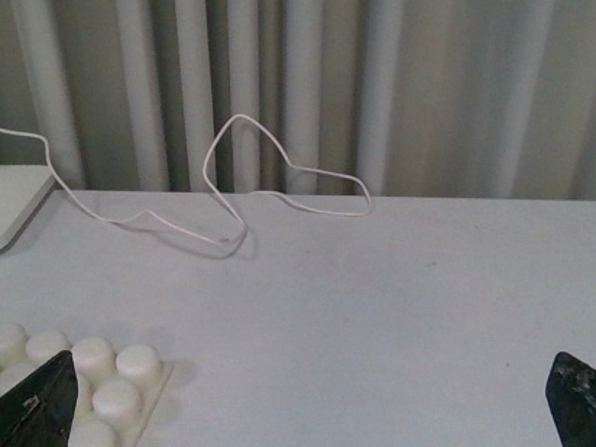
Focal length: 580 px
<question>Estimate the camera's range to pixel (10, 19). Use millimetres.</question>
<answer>Roughly 558 mm.</answer>
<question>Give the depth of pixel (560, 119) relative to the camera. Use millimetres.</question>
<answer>Roughly 608 mm.</answer>
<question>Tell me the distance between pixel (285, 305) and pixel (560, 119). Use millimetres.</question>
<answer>Roughly 368 mm.</answer>
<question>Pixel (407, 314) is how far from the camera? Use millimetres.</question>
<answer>Roughly 428 mm.</answer>
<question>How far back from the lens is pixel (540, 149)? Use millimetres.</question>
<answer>Roughly 617 mm.</answer>
